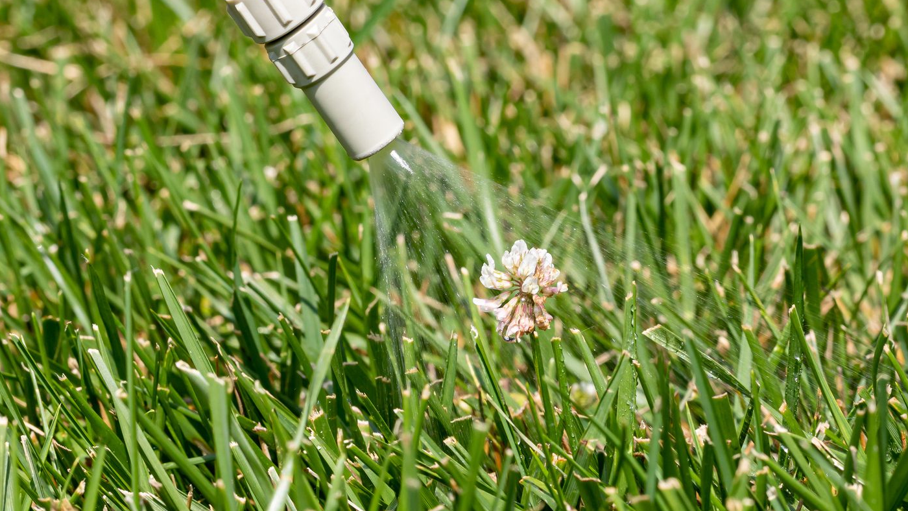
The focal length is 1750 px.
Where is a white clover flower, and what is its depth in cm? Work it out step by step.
Position in the image: (520, 290)
Edge pixels: (509, 339), (531, 248)
Span in the image = √((531 - 509)² + (339 - 248)²) = 94 px
Actual span ≈ 2.3 cm
Distance = focal length × actual span / span in the image = 1750 × 2.3 / 94 = 42.8 cm
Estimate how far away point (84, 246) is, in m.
0.510
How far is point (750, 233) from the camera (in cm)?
50.8
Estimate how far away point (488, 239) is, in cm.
46.6
